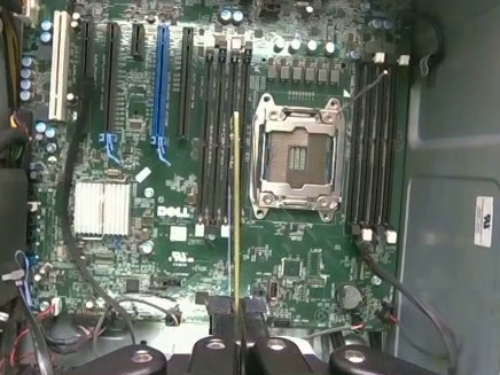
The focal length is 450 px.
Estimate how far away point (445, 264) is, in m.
0.315
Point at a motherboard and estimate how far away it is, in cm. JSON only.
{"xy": [250, 101], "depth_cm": 37.4}
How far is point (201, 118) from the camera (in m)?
0.374
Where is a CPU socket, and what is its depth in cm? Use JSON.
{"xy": [296, 140], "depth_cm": 37.4}
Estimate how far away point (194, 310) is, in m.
0.378
